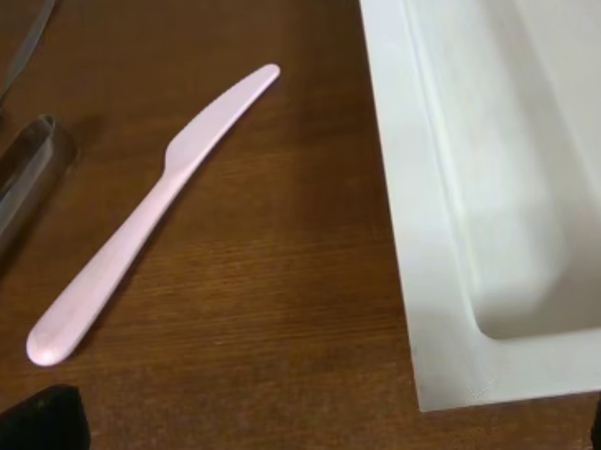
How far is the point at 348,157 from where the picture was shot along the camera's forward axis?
0.795ft

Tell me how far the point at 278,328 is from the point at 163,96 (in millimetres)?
151

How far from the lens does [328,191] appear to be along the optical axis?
23.5 centimetres

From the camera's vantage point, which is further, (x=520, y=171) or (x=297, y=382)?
(x=520, y=171)

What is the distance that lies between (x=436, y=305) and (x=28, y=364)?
0.552 feet

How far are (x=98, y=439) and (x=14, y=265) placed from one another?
9.7 cm

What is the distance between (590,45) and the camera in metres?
0.207

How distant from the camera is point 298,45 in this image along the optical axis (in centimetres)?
28.9

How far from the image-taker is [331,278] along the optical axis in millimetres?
213

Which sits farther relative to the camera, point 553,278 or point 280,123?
point 280,123

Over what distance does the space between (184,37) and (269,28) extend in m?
0.051

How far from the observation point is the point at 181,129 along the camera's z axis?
275 mm

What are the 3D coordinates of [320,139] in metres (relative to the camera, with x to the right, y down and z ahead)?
(0.010, -0.040, 0.251)

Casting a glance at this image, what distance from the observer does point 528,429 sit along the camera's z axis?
6.67 inches

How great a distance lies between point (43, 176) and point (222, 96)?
94 millimetres

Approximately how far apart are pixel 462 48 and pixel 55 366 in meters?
0.231

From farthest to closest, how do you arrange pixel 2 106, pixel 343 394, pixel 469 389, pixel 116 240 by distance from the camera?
pixel 2 106 > pixel 116 240 > pixel 343 394 > pixel 469 389

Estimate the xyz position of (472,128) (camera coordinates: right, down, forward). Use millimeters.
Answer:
(77, -43, 233)

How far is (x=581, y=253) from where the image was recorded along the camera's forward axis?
19.2 centimetres

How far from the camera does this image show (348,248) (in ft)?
0.716

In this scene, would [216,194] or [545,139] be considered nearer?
[545,139]

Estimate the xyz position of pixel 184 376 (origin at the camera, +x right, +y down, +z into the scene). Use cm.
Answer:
(-4.3, 5.7, 20.7)

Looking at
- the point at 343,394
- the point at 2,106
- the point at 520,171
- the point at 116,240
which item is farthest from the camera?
the point at 2,106
